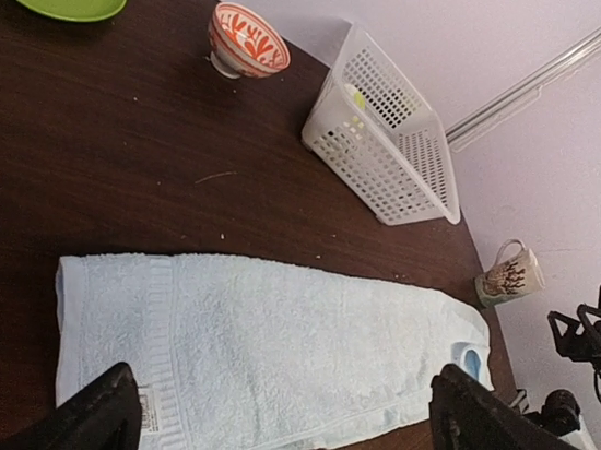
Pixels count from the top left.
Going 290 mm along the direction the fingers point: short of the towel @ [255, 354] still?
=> No
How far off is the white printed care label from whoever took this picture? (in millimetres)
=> 85 mm
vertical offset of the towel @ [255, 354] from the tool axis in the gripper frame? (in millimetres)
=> 135 mm down
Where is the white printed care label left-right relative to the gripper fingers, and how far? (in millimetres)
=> 38 mm to the left
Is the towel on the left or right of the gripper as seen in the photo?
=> Left
